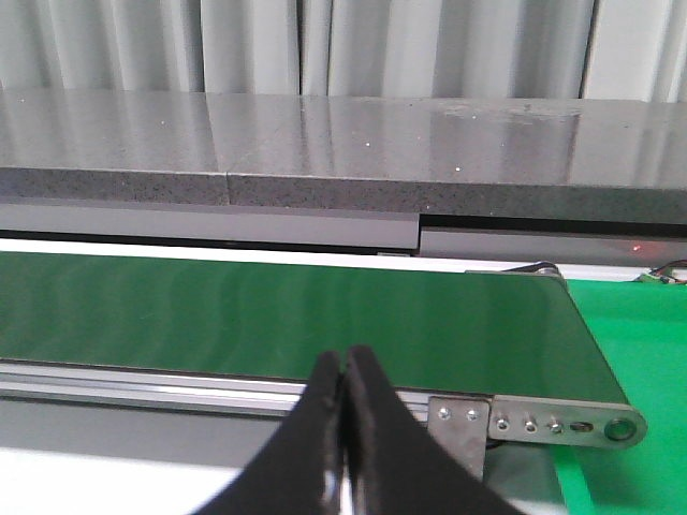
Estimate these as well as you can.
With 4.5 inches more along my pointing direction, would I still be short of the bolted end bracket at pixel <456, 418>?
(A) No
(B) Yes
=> B
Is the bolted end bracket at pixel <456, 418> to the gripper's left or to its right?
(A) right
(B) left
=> A
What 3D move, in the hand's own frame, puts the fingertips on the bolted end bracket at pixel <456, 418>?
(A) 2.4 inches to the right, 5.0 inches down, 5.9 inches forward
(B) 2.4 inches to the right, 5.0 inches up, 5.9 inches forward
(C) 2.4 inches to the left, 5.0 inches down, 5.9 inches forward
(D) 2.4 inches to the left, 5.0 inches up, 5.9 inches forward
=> A
